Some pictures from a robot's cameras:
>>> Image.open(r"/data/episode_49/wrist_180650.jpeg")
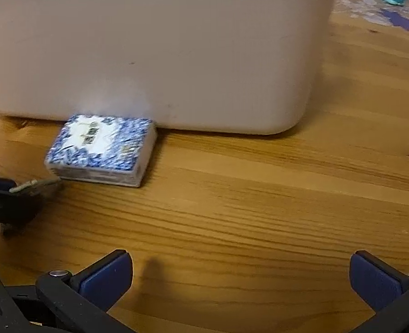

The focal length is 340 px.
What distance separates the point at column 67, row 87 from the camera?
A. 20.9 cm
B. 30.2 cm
A

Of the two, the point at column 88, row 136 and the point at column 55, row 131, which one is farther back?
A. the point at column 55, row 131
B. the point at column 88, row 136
A

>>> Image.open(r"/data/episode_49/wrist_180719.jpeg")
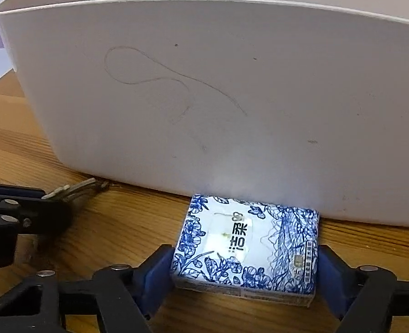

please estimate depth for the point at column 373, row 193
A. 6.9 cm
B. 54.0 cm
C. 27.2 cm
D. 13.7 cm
D

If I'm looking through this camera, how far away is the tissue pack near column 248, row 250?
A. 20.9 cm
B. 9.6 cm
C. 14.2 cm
C

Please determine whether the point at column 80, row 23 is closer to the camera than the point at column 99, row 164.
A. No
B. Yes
B

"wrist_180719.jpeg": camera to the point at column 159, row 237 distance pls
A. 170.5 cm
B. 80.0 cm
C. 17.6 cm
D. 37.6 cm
C

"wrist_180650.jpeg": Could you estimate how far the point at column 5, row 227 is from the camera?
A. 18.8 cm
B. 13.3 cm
A

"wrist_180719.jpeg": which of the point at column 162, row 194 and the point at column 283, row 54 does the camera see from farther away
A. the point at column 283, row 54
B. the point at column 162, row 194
B

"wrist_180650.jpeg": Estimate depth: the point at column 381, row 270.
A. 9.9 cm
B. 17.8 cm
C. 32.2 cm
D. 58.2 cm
A

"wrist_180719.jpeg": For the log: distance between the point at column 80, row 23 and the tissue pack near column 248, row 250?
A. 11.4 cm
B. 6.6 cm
A

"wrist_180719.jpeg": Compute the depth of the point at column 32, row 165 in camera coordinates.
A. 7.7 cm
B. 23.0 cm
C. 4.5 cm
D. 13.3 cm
B

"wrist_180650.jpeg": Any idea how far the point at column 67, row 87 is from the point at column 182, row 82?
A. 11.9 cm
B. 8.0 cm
B

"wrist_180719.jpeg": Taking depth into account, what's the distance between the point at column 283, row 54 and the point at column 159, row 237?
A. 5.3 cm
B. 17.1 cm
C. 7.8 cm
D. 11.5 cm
D

